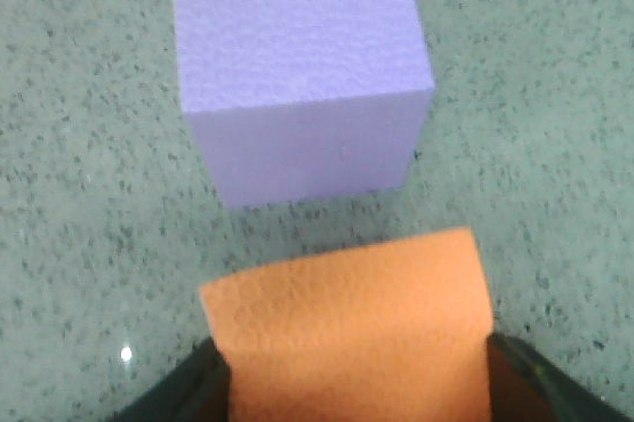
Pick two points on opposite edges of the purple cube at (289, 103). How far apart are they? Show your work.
Real size ≈ 6.0 cm
Endpoints: (181, 103), (430, 103)
Size in pixels = 430 - 181 = 249 px
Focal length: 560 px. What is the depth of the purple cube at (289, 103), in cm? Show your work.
Distance from the camera = focal length * real size / size in pixels = 560 * 6.0 / 249 = 13.5 cm
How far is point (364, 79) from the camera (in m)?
0.134
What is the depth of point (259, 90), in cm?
13.2
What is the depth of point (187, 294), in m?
0.175
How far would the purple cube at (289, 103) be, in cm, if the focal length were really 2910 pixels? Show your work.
Distance from the camera = focal length * real size / size in pixels = 2910 * 6.0 / 249 = 70.1 cm
